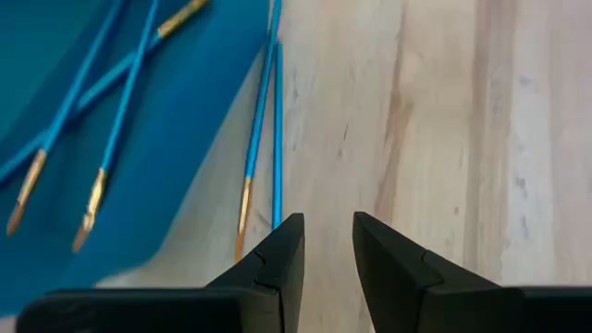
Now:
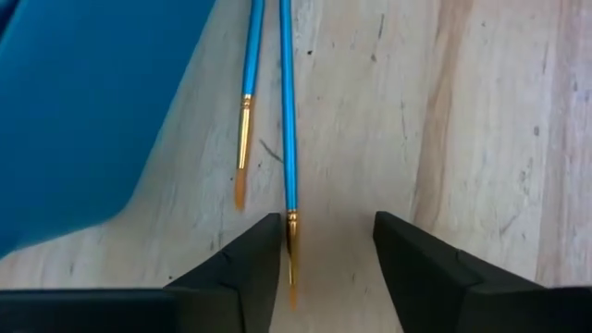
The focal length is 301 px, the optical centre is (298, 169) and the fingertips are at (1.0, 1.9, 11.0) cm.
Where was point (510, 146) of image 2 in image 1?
[436, 223]
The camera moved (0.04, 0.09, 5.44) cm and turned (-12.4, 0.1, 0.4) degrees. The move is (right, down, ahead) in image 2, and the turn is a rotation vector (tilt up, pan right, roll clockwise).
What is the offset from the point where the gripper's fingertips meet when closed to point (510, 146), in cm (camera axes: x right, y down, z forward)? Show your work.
In image 1: (436, 223)
Lens distortion: small
Without the rotation = (436, 223) rotated by (12.4, -0.1, -0.4) degrees = (433, 156)
Parallax in x = 433 - 510 = -77 px
Pixels from centre = 433 - 298 = 135 px
Depth = (focal length · move right - pixels from centre · move ahead) / parallax = (301 · 0.04 - 135 · 5.44) / (-77) = (12.04 - 734.4) / (-77) = -722.36 / (-77) = 9.4 cm
Right of the camera = (x - centre x) · depth / focal length = (510 - 298) · 9.4 / 301 = 6.6 cm
Down from the camera = (y - centre y) · depth / focal length = (146 - 169) · 9.4 / 301 = -0.7 cm
From the fingertips = (right, down, depth) - fingertips = (6.6, -0.7, 9.4) - (1.0, 1.9, 11.0) = (5.6, -2.6, -1.6) cm
Is that point where the fingertips would close? no
